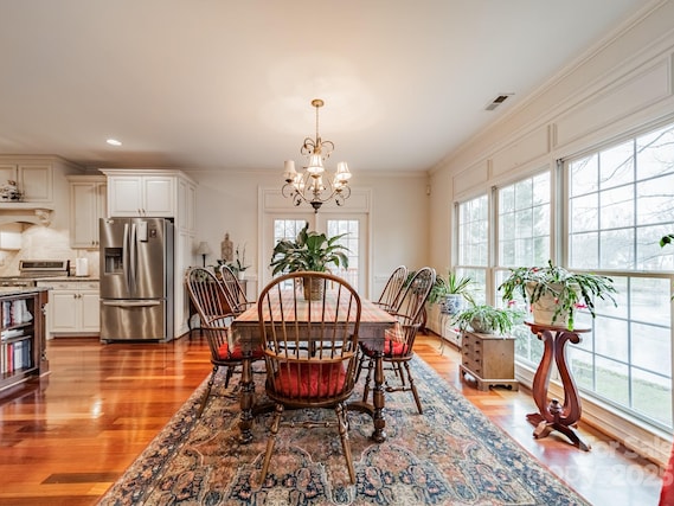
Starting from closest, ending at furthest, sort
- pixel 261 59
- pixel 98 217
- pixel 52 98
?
pixel 261 59 < pixel 52 98 < pixel 98 217

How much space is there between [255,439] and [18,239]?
5210 millimetres

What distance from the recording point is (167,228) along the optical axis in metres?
4.32

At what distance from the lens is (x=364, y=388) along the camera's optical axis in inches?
98.9

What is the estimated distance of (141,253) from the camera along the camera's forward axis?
4207 mm

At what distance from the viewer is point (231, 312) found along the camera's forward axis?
267 centimetres

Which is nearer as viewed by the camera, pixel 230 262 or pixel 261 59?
pixel 261 59

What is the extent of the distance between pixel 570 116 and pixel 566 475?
233 centimetres

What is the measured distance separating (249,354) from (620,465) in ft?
6.89

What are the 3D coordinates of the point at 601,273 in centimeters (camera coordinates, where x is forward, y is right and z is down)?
(224, 176, 14)

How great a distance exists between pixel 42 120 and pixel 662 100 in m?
5.05

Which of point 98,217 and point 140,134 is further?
point 98,217

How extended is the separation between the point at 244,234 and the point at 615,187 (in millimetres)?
4440

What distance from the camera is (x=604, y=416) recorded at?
2.14 metres

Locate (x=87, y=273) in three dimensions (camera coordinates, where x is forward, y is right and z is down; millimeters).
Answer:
(4611, -3742, 302)

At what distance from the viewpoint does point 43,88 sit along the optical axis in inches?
102

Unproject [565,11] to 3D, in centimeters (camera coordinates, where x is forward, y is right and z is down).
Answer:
(189, 130, -138)

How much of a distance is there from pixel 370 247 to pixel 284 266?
3.06m

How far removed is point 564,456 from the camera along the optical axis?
186 centimetres

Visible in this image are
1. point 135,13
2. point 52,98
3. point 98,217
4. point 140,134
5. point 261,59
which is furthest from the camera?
point 98,217

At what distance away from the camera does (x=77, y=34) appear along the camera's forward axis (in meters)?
1.97

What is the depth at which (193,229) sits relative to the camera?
16.4ft

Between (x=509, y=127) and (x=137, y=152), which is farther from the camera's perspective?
(x=137, y=152)
